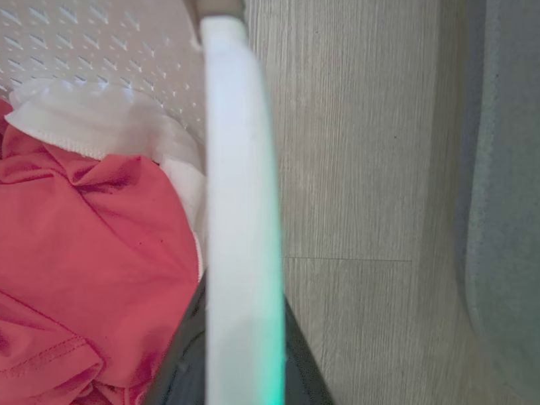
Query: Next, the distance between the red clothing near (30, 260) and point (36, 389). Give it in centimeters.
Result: 6.0 cm
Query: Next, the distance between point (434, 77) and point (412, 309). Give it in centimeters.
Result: 23.0 cm
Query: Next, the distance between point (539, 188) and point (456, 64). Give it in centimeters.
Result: 23.5 cm
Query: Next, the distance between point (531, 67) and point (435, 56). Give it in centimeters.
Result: 20.7 cm
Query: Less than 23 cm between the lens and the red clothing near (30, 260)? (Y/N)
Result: Y
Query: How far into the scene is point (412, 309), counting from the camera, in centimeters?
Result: 33.9 cm
